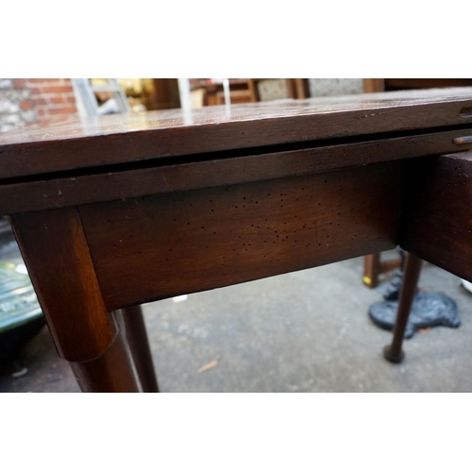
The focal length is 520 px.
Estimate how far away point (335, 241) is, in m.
0.58
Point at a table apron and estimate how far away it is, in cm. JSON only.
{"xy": [241, 232], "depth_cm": 55.3}
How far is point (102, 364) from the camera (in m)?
0.56
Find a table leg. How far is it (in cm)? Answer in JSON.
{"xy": [75, 300], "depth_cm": 53.0}
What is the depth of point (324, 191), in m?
0.56
